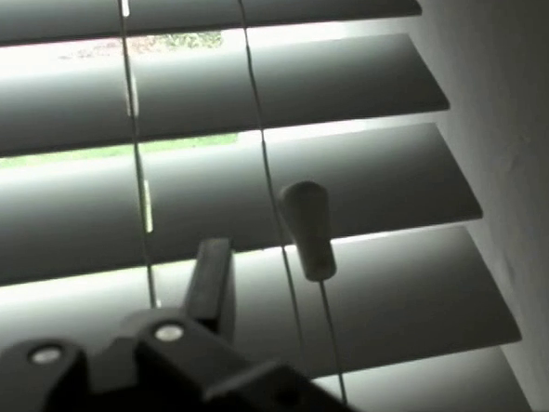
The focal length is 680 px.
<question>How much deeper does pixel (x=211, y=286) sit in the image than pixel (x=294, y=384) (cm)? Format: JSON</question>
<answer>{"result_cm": 3.9}</answer>
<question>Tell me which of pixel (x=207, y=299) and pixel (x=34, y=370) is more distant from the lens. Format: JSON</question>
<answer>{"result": "pixel (x=207, y=299)"}</answer>
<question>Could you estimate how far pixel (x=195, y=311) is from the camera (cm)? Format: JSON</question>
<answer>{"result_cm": 12.7}</answer>
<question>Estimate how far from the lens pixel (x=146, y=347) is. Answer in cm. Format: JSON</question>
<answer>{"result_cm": 11.2}</answer>
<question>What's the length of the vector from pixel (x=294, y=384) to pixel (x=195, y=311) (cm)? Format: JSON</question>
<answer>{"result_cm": 3.6}</answer>
